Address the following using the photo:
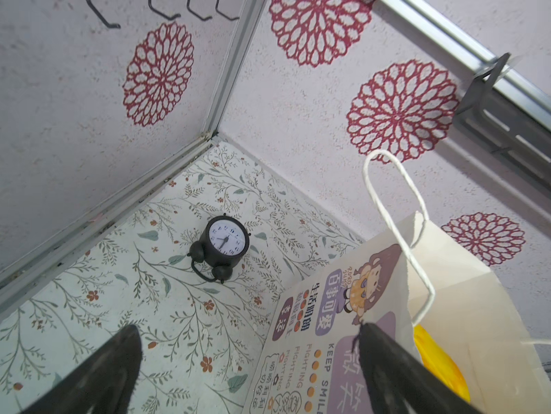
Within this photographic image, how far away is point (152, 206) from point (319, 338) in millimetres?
343

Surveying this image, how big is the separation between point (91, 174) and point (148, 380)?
11.68 inches

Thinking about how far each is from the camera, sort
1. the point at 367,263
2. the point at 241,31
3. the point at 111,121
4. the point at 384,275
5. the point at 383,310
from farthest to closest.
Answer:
the point at 241,31, the point at 111,121, the point at 367,263, the point at 384,275, the point at 383,310

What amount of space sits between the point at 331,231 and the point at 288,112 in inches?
12.45

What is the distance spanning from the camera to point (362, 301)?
0.804ft

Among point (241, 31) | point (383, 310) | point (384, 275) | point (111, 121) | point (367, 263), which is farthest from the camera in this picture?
point (241, 31)

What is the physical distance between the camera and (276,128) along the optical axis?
25.07 inches

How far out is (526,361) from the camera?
0.224 meters

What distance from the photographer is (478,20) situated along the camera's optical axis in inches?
16.65

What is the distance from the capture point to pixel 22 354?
0.228 meters

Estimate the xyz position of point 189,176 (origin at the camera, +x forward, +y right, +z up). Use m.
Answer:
(0.498, -0.194, 0.064)

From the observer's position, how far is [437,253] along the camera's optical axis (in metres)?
0.282

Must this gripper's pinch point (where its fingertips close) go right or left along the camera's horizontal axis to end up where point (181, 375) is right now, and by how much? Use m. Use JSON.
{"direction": "left", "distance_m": 0.115}

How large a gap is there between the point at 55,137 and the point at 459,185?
2.527 ft

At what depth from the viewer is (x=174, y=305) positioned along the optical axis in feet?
1.109

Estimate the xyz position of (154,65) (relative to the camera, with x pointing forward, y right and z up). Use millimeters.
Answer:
(345, -191, 208)

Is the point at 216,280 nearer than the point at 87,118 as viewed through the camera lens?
No

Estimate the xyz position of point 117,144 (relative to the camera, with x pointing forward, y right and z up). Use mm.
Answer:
(365, -267, 99)

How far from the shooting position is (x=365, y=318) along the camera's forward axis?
227 millimetres

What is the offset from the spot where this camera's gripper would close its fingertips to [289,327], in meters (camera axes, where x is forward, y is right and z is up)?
(0.247, 0.029, -0.113)

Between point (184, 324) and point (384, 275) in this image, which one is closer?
point (384, 275)

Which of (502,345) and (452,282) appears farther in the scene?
(452,282)

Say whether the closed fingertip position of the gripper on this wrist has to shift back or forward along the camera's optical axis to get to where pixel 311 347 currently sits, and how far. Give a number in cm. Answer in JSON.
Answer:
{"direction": "forward", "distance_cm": 17.4}

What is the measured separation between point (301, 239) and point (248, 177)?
0.198 meters

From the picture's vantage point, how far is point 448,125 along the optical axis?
525mm

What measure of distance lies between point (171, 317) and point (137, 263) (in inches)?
3.80

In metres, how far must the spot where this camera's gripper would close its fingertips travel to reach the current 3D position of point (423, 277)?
0.117
